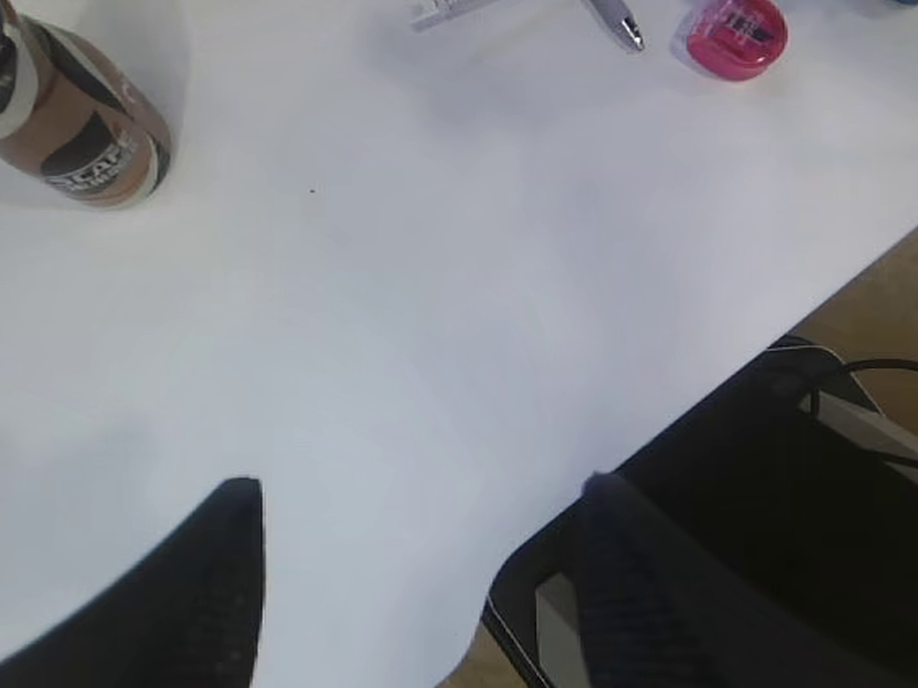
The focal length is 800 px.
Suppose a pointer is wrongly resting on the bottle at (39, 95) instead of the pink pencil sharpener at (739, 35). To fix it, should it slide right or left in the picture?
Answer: Right
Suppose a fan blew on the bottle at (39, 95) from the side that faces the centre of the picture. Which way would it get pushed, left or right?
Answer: Left
